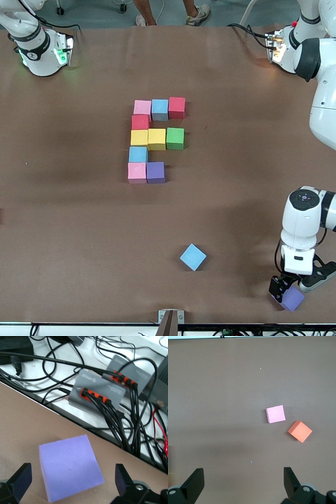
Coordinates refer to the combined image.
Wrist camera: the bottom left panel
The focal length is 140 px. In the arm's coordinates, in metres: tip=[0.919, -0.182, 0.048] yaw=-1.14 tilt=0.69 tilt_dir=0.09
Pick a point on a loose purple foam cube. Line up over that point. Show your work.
Loose purple foam cube: pixel (70, 471)
Spot straight below the gripper: (73, 471)
Error right in the picture: about -0.005 m
Error up in the picture: about -0.002 m
Picture right, in the arm's axes = (cos(yaw), sin(yaw)) = (cos(-1.14), sin(-1.14)) = (0.418, -0.909)
Picture up, in the arm's axes = (-sin(yaw), cos(yaw)) = (0.909, 0.418)
Move = error right * picture right + error up * picture up = -0.005 * (0.418, -0.909) + (-0.002) * (0.909, 0.418) = (-0.004, 0.004) m
Target = tip + move = (0.919, -0.182) + (-0.004, 0.004) = (0.915, -0.178) m
Distance to move = sqrt((-0.004)^2 + 0.004^2) = 0.006 m
Already lined up (within 0.02 m)? 0.006 < 0.02, so yes
